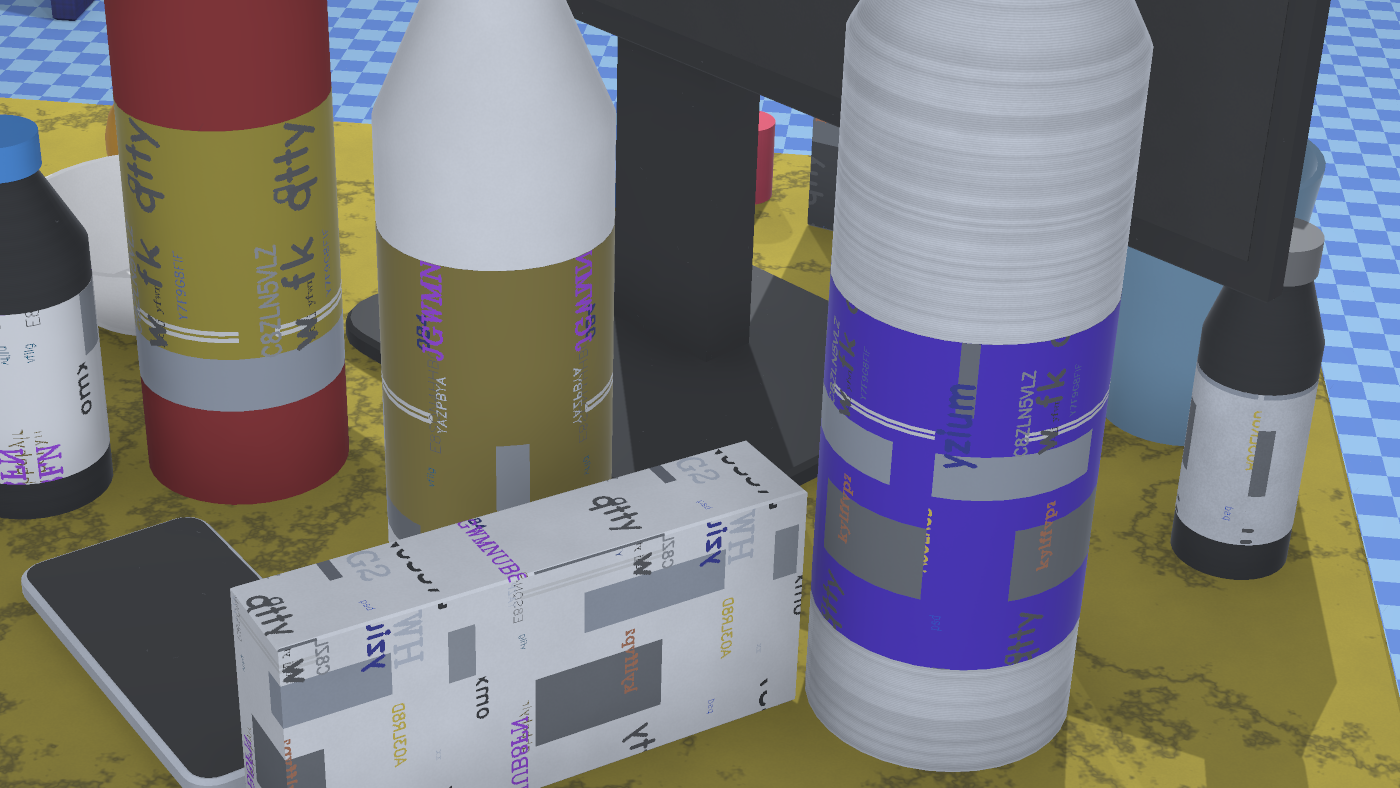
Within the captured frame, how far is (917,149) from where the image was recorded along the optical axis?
67.2 cm

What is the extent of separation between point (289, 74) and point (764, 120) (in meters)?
0.349

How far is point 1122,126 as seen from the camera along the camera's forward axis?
0.677 m

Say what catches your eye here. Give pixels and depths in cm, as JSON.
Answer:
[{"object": "phone", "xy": [157, 639], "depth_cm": 80.6}]

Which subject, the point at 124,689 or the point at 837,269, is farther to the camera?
the point at 124,689

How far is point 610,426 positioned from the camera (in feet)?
2.627

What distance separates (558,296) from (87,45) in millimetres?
2455

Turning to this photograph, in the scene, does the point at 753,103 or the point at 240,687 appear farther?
the point at 753,103

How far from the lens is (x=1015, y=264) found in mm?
681

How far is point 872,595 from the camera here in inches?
29.45

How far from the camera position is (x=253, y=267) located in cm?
84.9

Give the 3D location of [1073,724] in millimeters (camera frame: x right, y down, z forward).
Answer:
(123, 109, 794)

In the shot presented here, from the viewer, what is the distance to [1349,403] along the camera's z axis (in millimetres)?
2346

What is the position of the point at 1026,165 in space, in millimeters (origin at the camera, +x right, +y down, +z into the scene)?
(90, -63, 666)

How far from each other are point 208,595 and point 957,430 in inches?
10.98

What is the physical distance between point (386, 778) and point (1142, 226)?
0.297 meters

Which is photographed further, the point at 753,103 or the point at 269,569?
the point at 753,103

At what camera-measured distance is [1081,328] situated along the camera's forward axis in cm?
70.2
